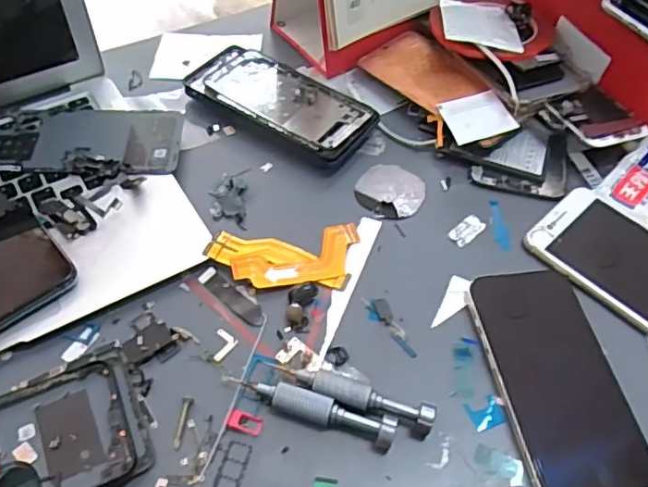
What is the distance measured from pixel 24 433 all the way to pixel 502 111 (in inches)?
16.18

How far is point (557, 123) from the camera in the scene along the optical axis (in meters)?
0.478

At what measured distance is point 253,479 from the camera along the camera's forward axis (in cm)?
32.8

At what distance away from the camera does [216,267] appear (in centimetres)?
40.8

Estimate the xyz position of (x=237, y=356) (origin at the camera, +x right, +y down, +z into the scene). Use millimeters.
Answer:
(-55, 72, 371)

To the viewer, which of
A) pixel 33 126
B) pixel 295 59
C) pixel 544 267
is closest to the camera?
pixel 544 267

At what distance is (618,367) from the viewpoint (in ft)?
1.219

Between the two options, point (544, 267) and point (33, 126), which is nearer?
point (544, 267)

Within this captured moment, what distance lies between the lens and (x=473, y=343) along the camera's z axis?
15.18 inches

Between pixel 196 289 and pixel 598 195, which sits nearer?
pixel 196 289

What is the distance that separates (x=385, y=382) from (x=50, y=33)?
0.478 m

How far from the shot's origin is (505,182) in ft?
1.541

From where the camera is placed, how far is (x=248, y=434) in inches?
13.48

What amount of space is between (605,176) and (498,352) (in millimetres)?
200

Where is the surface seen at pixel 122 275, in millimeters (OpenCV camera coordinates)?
(-138, 22, 396)

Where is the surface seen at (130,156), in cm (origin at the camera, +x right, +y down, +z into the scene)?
(-15.0, -6.7, 45.1)

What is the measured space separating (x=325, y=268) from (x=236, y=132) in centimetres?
16.0

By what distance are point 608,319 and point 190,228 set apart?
0.959 feet

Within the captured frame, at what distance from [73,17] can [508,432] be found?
44.4 cm

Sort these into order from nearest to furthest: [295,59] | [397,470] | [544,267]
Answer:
1. [397,470]
2. [544,267]
3. [295,59]

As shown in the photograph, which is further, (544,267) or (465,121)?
(465,121)

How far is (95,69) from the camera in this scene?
50.3 cm

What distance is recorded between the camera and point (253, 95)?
498 millimetres
